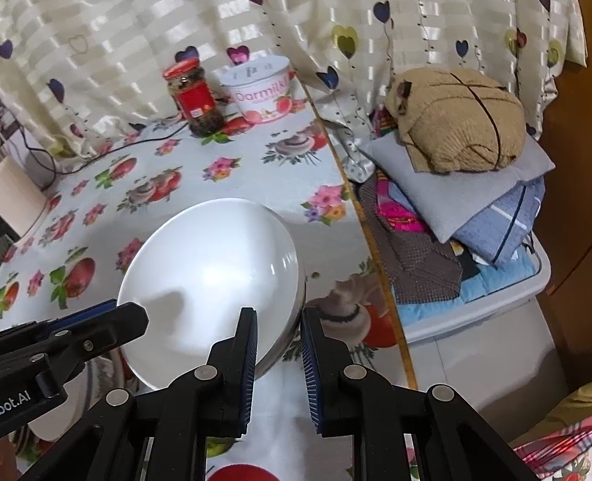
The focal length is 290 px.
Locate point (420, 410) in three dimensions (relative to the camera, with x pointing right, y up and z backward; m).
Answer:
(0.036, -0.047, -0.065)

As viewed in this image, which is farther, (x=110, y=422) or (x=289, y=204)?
(x=289, y=204)

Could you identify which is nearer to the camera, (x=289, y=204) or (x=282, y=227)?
(x=282, y=227)

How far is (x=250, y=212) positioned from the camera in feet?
0.531

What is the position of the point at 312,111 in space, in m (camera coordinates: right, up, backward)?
(0.028, 0.202, -0.423)

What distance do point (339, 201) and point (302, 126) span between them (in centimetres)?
17.6

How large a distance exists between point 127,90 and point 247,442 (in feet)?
2.092

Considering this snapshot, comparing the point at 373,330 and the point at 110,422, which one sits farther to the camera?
the point at 373,330

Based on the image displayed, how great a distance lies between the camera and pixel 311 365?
89 millimetres

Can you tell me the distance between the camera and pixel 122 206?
39.8 centimetres

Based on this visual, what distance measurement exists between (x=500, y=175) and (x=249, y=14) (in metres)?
0.565

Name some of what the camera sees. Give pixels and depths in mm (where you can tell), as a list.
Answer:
- kettle (7, 199)
- storage box (487, 307): 493 mm

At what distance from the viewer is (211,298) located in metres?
0.176

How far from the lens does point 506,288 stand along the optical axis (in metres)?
0.493

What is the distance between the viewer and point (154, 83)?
0.488 metres

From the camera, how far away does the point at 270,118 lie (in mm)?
436

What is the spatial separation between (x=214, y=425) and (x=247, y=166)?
349 millimetres

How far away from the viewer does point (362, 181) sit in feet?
2.070
